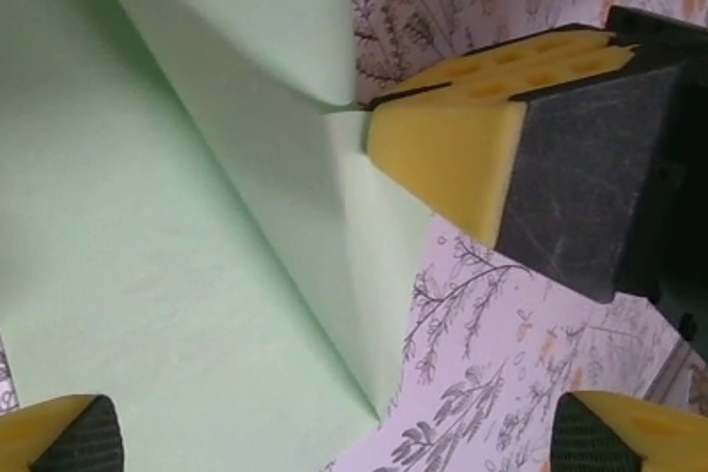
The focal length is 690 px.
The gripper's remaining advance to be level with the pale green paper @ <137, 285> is 4.0 centimeters.
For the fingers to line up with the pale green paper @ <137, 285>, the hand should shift 3.8 centimeters left.
